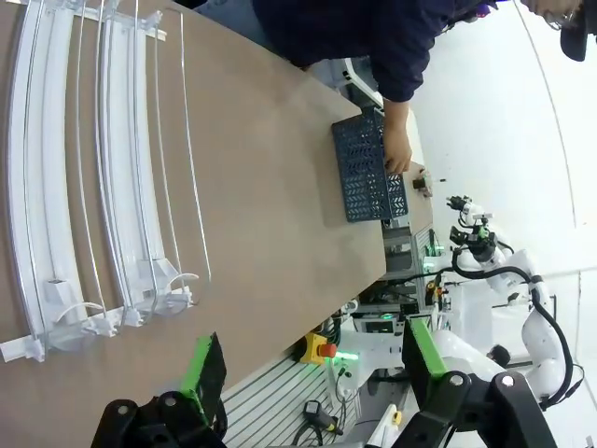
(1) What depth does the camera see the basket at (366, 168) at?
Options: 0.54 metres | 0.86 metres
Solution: 0.86 metres
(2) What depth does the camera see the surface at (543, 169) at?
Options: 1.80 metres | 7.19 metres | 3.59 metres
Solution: 3.59 metres
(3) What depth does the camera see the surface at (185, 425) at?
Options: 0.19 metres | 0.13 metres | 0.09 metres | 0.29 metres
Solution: 0.09 metres
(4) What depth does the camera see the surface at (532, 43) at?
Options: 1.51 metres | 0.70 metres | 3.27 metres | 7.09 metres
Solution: 3.27 metres
